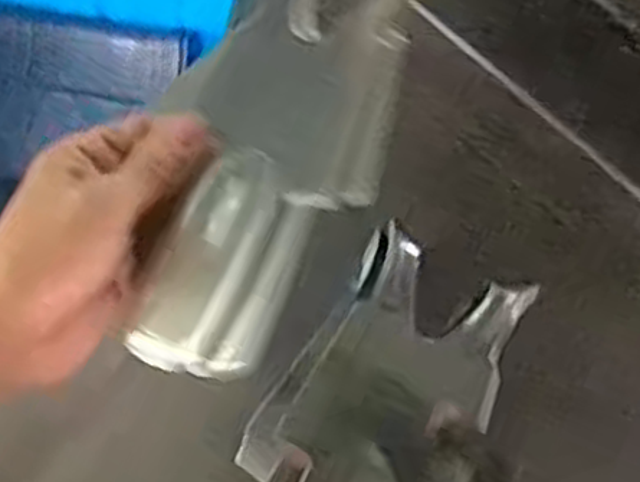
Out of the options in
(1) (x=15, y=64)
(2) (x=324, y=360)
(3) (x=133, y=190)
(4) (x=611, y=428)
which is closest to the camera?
(3) (x=133, y=190)

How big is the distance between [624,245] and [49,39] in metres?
0.374

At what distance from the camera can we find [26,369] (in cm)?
34.3

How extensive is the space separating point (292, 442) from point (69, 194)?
149 mm

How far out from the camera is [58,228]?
13.12 inches

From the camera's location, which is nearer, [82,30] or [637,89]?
[637,89]

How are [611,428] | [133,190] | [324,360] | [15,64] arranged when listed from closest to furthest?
1. [133,190]
2. [324,360]
3. [611,428]
4. [15,64]

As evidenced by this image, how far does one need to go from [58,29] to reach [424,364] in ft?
1.162

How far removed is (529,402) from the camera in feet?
1.589

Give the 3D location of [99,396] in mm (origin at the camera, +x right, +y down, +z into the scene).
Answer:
(-101, 71, 450)

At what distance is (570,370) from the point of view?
48.2 centimetres

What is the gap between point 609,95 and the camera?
0.447 meters

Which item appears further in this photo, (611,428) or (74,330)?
(611,428)

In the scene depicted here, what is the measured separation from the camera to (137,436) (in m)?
0.447

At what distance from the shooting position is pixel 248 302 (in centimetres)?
33.6

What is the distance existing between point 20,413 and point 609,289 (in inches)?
11.02

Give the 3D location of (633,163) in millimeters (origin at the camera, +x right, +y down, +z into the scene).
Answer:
(137, -34, 451)

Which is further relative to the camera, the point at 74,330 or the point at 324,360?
the point at 324,360

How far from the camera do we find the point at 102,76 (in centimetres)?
63.5

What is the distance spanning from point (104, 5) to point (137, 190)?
31.9cm

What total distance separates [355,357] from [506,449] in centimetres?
10.7

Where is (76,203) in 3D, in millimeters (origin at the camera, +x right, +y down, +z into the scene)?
(-83, -13, 336)

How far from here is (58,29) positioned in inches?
24.82
